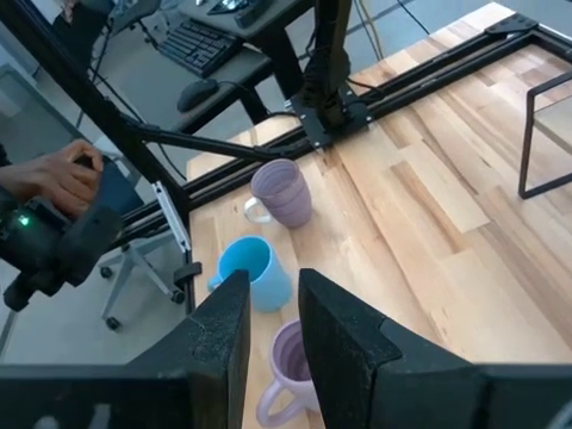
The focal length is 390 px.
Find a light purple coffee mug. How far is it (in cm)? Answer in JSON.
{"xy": [280, 190], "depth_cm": 65.7}
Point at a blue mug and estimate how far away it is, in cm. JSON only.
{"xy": [248, 255], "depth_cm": 59.4}
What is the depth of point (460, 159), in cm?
61.1
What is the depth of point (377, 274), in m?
0.557
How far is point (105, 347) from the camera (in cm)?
188.2
